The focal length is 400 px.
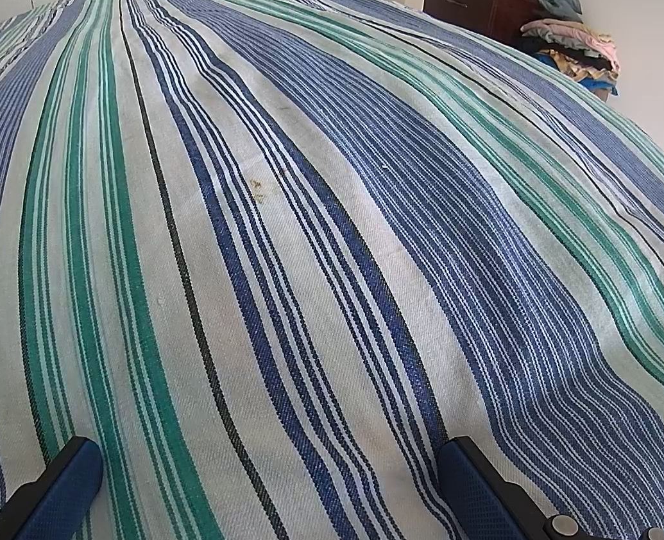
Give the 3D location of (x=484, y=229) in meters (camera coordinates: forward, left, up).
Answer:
(0.156, -0.064, 0.018)

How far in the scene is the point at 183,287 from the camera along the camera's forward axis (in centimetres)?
12.0

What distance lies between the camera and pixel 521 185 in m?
0.182

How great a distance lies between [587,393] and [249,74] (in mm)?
253

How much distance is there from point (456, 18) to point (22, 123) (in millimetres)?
1584

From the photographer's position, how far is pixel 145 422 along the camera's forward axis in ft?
0.301

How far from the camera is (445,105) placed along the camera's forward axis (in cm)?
22.1

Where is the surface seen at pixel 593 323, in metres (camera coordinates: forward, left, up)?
(0.134, -0.108, -0.017)

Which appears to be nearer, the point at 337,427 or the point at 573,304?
the point at 337,427

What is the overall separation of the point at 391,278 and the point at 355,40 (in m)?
0.253

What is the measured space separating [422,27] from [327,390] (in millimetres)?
420

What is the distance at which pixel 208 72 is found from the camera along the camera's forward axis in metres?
0.239

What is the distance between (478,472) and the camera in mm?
81

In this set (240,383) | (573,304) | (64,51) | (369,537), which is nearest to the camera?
(369,537)

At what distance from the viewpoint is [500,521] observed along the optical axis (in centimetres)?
6.7

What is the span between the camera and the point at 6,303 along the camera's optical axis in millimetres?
107

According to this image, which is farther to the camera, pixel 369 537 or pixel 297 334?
pixel 297 334

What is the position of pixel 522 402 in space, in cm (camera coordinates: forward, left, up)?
(11.2, -6.3, -4.0)

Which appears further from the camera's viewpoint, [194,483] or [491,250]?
[491,250]

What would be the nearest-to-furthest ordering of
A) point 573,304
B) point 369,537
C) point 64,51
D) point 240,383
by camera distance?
point 369,537 < point 240,383 < point 573,304 < point 64,51

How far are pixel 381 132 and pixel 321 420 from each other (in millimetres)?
148

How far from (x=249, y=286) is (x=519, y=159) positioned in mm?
166

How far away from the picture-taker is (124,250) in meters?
0.127
